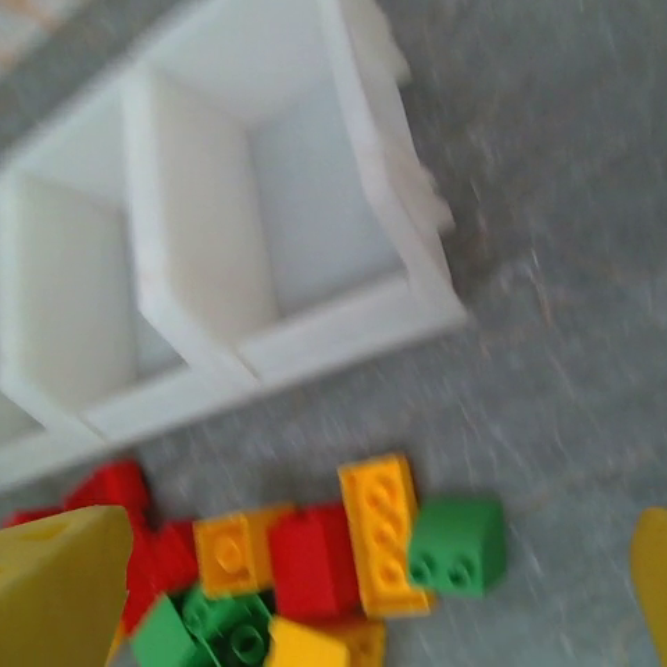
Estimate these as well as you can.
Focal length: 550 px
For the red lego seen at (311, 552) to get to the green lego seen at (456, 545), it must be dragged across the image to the right.
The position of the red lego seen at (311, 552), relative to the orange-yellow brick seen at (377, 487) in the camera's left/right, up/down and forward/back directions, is 1.1 inches to the left, 1.0 inches down and 0.3 inches back.
